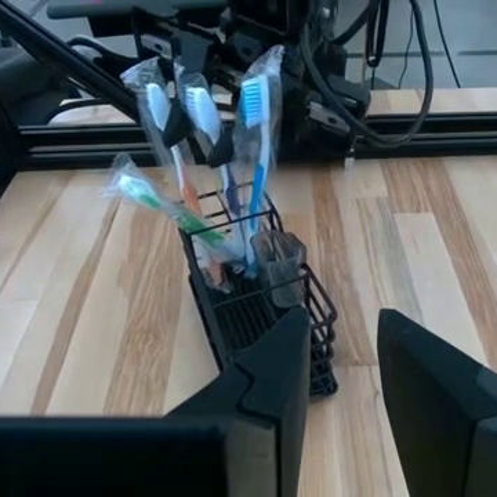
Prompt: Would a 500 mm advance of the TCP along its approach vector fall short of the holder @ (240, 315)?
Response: no

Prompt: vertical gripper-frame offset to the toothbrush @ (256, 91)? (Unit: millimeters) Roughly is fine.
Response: up by 50 mm

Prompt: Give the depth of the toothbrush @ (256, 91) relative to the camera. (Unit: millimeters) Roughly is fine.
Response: approximately 288 mm

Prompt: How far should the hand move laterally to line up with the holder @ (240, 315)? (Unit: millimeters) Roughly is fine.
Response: left by 56 mm

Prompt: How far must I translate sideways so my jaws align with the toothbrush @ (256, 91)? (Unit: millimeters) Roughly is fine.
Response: left by 40 mm

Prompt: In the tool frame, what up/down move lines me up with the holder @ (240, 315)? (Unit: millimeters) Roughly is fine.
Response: down by 109 mm

